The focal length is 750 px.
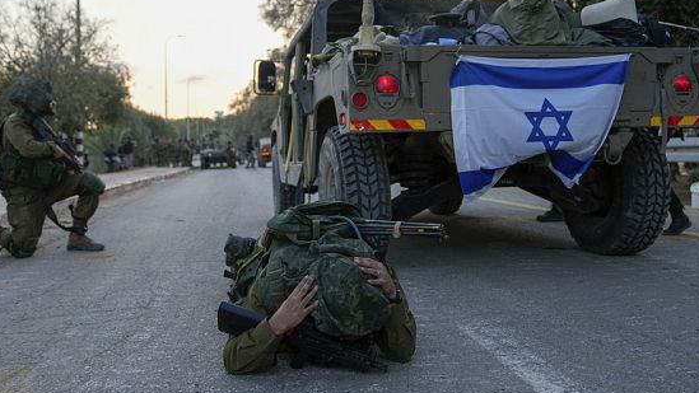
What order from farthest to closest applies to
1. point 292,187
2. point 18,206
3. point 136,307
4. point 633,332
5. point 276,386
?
point 292,187 → point 18,206 → point 136,307 → point 633,332 → point 276,386

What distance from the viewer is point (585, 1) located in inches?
497

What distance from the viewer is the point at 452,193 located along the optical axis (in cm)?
590

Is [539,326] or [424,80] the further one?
[424,80]

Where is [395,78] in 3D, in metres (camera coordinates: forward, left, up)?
(5.06, -0.31, 0.80)

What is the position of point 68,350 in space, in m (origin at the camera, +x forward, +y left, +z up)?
(3.70, 1.40, -0.77)

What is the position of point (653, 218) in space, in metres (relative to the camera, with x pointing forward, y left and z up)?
(5.77, -2.34, -0.17)

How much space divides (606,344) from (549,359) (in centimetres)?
41

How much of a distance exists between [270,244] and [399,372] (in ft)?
2.78

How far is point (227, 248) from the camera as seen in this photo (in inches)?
163

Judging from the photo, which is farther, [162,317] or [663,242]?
[663,242]

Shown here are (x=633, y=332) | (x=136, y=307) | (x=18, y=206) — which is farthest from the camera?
(x=18, y=206)

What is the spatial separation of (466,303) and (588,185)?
228 cm

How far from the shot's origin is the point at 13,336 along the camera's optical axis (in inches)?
157

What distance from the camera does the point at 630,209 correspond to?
5.81m

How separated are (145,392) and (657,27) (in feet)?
15.9

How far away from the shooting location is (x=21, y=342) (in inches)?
152

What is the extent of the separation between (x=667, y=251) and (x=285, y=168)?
3770mm

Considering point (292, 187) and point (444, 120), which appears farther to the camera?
point (292, 187)

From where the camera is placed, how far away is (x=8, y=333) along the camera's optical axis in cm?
406

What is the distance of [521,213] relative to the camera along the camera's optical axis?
9.87 meters

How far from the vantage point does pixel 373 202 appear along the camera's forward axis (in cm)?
526

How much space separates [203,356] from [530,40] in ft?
10.9
